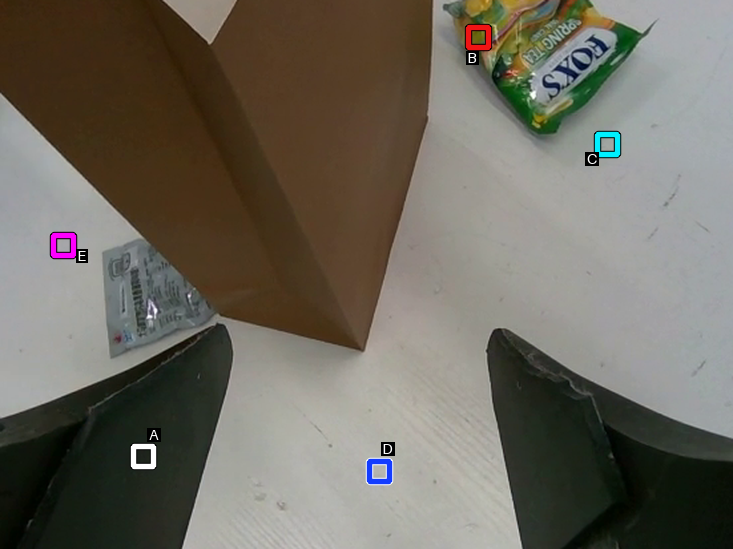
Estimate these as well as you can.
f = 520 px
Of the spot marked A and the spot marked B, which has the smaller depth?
The spot marked A.
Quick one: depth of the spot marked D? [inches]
Around 13.4in.
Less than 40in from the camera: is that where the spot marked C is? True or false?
True.
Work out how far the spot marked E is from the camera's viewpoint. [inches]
Around 16.8in.
